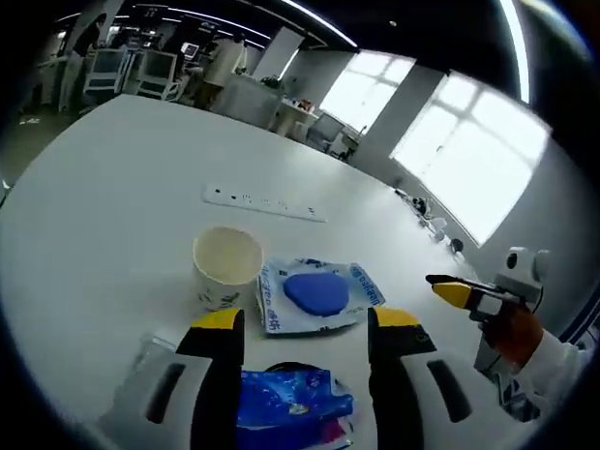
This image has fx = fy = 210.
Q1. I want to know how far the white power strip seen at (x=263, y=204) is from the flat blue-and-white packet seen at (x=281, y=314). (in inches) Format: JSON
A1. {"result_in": 9.4}

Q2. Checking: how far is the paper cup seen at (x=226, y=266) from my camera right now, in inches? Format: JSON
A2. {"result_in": 8.2}

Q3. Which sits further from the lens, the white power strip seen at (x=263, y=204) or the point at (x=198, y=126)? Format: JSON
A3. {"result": "point at (x=198, y=126)"}

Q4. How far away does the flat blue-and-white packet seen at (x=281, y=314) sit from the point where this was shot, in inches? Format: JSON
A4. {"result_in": 9.4}

